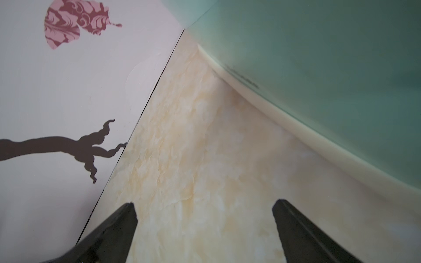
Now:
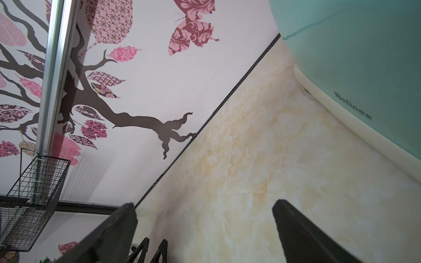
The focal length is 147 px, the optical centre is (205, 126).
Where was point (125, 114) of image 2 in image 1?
[4, 141]
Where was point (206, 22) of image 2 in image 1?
[94, 1]
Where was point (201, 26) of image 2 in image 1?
[88, 6]
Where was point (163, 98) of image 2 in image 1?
[64, 108]
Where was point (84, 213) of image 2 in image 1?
out of view
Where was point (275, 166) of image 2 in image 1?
[198, 164]
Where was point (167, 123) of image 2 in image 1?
[82, 139]
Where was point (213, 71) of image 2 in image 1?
[126, 65]
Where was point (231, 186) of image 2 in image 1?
[161, 198]
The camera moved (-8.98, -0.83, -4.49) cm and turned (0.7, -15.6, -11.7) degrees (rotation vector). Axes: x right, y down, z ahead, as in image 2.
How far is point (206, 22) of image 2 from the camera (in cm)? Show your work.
In image 1: (94, 1)
Lens distortion: small, but non-square pixels can throw off triangulation
Depth ≈ 39.9 cm
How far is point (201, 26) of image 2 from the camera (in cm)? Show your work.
In image 1: (88, 6)
Lens distortion: small, but non-square pixels can throw off triangulation
Depth ≈ 40.3 cm
